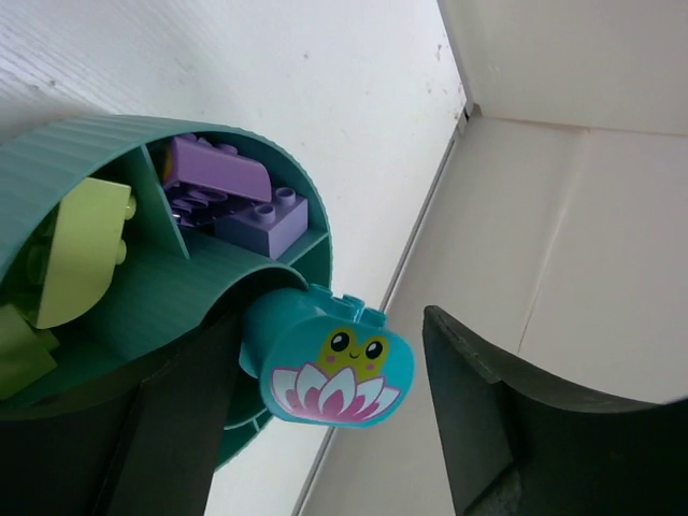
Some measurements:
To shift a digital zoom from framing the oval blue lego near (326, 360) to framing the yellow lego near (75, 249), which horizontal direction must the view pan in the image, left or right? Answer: left
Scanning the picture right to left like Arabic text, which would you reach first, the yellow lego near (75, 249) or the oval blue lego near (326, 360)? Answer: the oval blue lego
